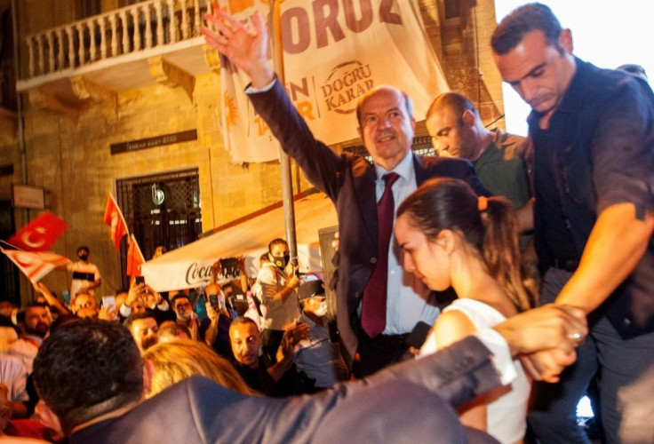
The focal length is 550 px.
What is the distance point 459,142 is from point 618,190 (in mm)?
1519

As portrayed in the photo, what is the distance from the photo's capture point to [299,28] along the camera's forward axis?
290 inches

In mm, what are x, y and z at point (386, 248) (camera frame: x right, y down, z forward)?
(260, 115, 2410)

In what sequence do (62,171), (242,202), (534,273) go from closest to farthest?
1. (534,273)
2. (242,202)
3. (62,171)

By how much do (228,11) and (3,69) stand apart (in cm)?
756

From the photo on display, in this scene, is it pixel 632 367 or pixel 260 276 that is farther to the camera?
pixel 260 276

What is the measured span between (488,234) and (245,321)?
3.21 metres

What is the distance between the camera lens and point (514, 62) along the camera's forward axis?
6.24ft

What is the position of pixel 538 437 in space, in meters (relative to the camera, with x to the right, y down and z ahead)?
(0.85, 0.87, 2.21)

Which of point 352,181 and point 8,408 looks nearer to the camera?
point 352,181

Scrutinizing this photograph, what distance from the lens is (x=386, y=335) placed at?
7.91 ft

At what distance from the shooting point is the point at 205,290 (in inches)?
247

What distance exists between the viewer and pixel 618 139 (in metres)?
1.64

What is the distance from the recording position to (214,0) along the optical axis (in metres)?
7.37

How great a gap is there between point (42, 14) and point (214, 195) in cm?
545

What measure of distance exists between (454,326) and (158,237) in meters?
9.59

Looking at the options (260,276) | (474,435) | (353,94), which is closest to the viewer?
(474,435)

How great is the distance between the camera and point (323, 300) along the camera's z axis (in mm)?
4895

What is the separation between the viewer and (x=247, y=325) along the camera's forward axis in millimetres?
4449

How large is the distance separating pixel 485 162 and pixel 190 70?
27.1ft

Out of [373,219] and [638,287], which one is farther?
[373,219]

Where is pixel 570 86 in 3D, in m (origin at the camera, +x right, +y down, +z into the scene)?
(0.84, -0.47, 1.89)

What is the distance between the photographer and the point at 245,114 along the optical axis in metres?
7.37
